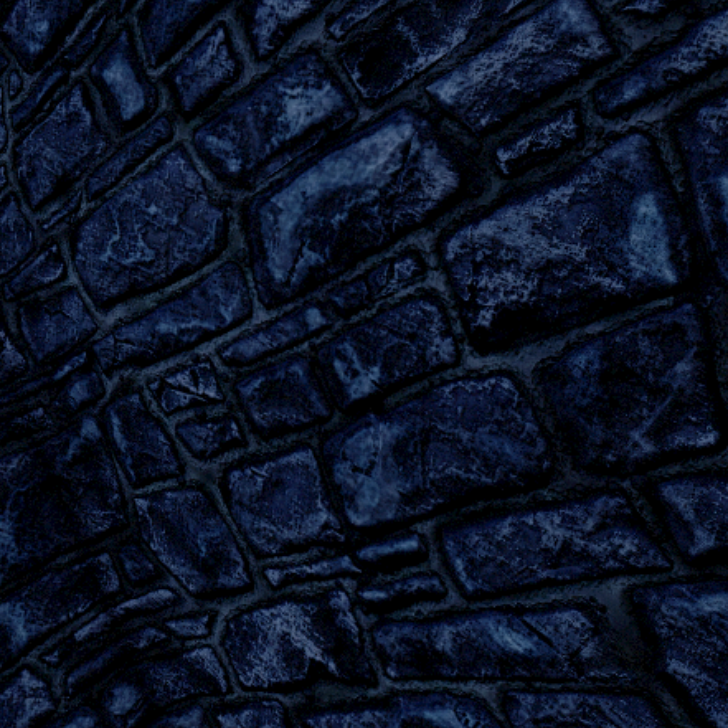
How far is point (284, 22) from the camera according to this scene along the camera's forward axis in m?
2.41

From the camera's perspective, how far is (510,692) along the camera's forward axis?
2686 mm

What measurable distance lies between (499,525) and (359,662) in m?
1.27

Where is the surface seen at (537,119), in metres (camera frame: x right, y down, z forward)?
(0.68, -0.97, 2.07)

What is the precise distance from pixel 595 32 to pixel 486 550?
2.22 metres

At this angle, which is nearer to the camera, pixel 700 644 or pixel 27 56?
pixel 700 644

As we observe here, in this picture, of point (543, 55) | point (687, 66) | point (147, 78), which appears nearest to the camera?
point (687, 66)

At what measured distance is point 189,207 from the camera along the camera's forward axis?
2863 millimetres

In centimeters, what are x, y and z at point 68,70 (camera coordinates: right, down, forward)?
(-174, -173, 301)

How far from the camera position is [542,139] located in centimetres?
208

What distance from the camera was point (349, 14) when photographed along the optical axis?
2278 mm

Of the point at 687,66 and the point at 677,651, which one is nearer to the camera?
the point at 687,66

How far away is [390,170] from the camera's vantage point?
2.36 m

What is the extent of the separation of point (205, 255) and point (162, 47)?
1099 millimetres

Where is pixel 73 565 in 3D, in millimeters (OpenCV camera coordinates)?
(-2039, 1406, 3692)

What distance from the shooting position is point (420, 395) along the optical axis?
2537mm

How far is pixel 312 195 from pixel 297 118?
37 cm

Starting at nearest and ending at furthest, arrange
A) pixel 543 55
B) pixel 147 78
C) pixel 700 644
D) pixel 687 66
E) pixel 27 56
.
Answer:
pixel 687 66 → pixel 543 55 → pixel 700 644 → pixel 147 78 → pixel 27 56

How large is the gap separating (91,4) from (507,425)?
3.17 metres

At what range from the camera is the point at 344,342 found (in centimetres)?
265

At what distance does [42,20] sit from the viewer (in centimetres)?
301

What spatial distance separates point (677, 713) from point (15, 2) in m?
5.11

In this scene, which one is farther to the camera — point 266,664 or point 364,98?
point 266,664
